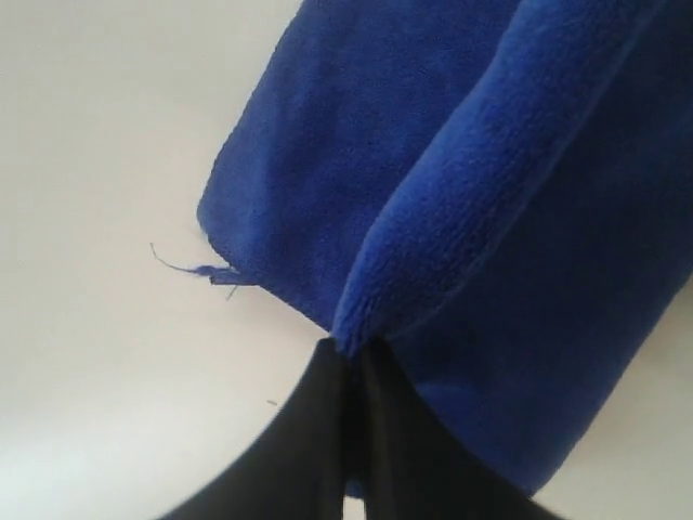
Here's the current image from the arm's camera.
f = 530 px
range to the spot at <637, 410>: 0.199 meters
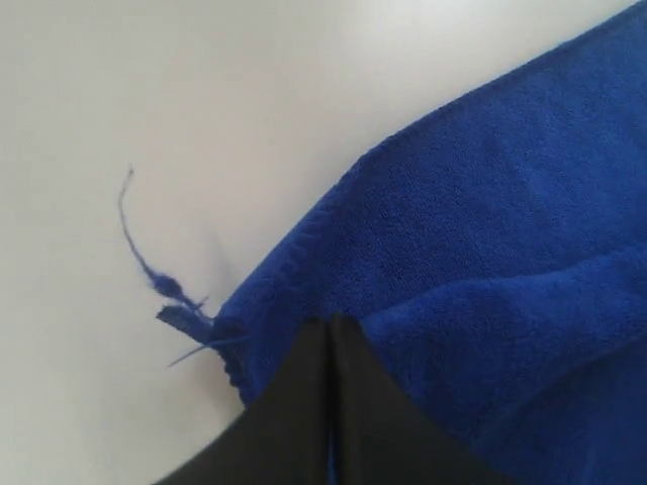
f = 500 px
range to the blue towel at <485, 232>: 0.182 meters
